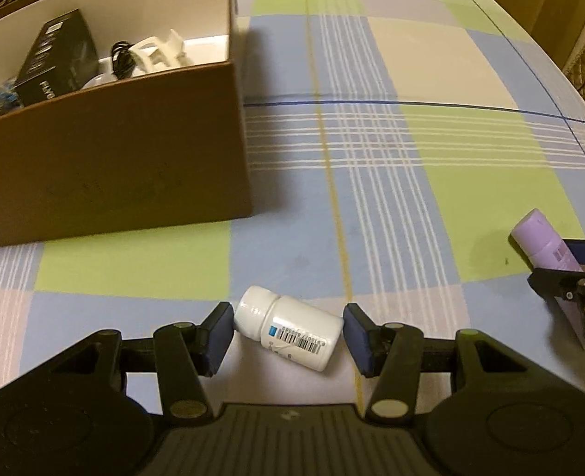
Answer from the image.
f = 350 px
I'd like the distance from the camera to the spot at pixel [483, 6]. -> Its depth is about 42.5 centimetres.
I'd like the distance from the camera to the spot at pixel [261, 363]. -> Its depth is about 18.1 centimetres.
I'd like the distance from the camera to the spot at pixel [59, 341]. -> Its depth is about 17.9 centimetres.
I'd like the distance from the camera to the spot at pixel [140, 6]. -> Its depth is about 27.6 centimetres.
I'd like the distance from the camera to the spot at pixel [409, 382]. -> Its depth is about 7.1 centimetres.
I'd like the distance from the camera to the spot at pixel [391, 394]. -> Its depth is about 6.7 centimetres.
